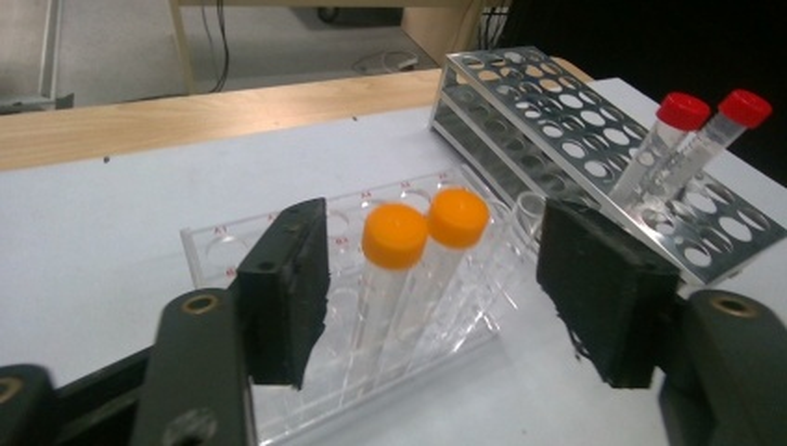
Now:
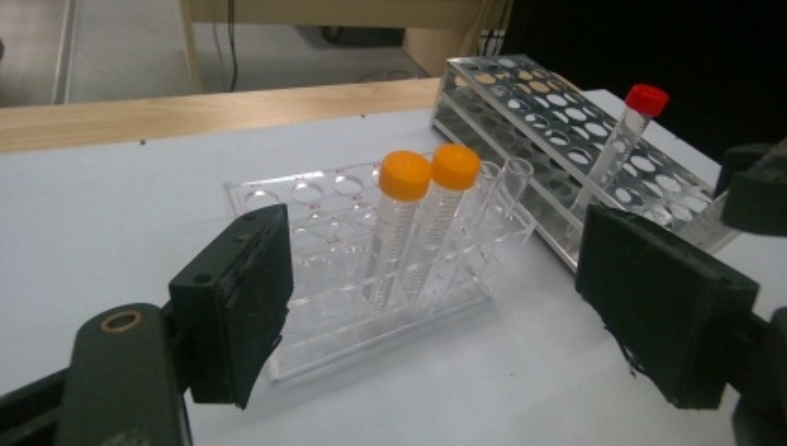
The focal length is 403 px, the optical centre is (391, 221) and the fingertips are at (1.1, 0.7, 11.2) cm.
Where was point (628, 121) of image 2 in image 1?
[661, 134]
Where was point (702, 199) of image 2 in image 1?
[741, 220]
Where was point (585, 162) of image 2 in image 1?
[604, 176]
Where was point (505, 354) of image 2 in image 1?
[516, 406]
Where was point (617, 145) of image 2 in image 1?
[644, 158]
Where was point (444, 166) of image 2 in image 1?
[443, 221]
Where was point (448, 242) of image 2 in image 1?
[452, 285]
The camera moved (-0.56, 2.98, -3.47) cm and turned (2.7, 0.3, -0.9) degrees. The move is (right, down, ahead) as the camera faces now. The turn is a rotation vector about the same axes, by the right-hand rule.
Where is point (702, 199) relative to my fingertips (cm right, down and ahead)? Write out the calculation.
In image 1: (741, 220)
Lens distortion: small
With the camera's turn undone = (741, 220) rotated by (-2.7, -0.3, 0.9) degrees = (738, 244)
Disparity in y = 244 − 199 = 45 px
Pixels from centre = 244 − 221 = 23 px
Depth = (focal length × move down − pixels from centre × move ahead) ÷ disparity = (403 × 2.98 − 23 × (-3.47)) ÷ 45 = (1200.94 − (-79.81)) ÷ 45 = 1280.75 ÷ 45 = 28.5 cm
Right of the camera ≈ 22.3 cm
Down from the camera ≈ -1.6 cm
Offset = (right, down, depth) − fingertips = (22.3, -1.6, 28.5) − (1.1, 0.7, 11.2) = (21.2, -2.3, 17.3) cm
Would the fingertips close on that exact spot? no
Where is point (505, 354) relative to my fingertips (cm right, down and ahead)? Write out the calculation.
In image 1: (516, 406)
Lens distortion: small
With the camera's turn undone = (516, 406) rotated by (-2.7, -0.3, 0.9) degrees = (513, 431)
Disparity in y = 431 − 354 = 77 px
Pixels from centre = 431 − 221 = 210 px
Depth = (focal length × move down − pixels from centre × move ahead) ÷ disparity = (403 × 2.98 − 210 × (-3.47)) ÷ 77 = (1200.94 − (-728.7)) ÷ 77 = 1929.64 ÷ 77 = 25.1 cm
Right of the camera = (x − centre x) × depth ÷ focal length = (505 − 391) × 25.1 ÷ 403 = 7.1 cm
Down from the camera = (y − centre y) × depth ÷ focal length = (354 − 221) × 25.1 ÷ 403 = 8.3 cm
Offset = (right, down, depth) − fingertips = (7.1, 8.3, 25.1) − (1.1, 0.7, 11.2) = (6.0, 7.6, 13.9) cm
Would the fingertips close on that exact spot? no
